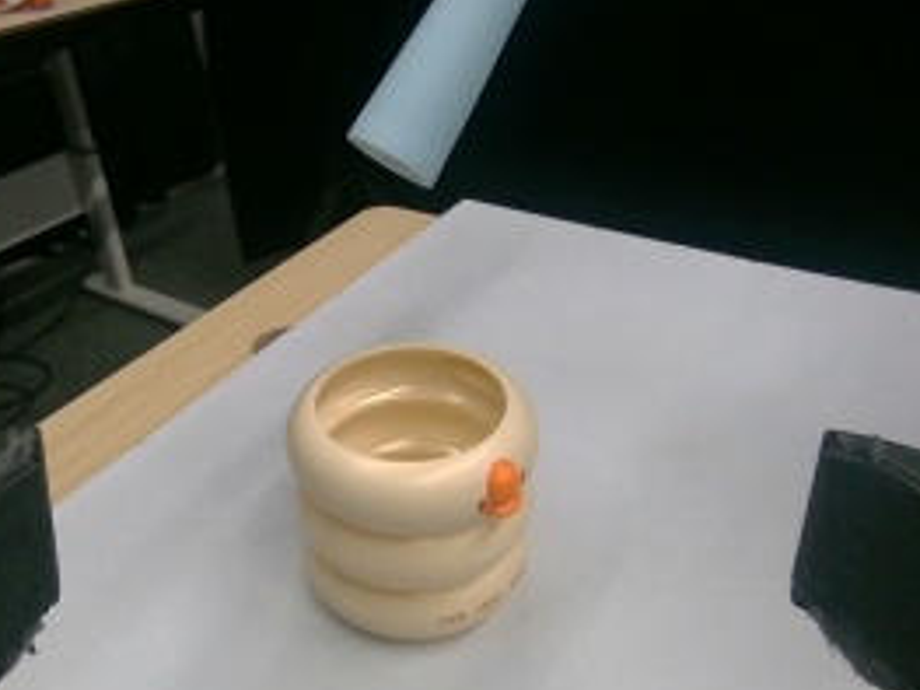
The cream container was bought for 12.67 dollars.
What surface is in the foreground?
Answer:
It is a flat, plain white or pale grey surface on a light wooden table.
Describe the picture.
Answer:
A cream ringed container with an orange beak-like detail stands on a pale surface between two dark gripper fingers, with a light blue tube-like object above and behind it.
What does the cream ringed holder at (414, 492) measure across (m)?
Answer:
The cream ringed holder at (414, 492): about 0.088 m.
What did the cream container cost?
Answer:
12.67 dollars
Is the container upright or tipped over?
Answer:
It is standing upright with its open top facing up.
How long is the cream ringed holder at (414, 492) from one end to the other (m)?
Answer:
Estimated 0.127 m.
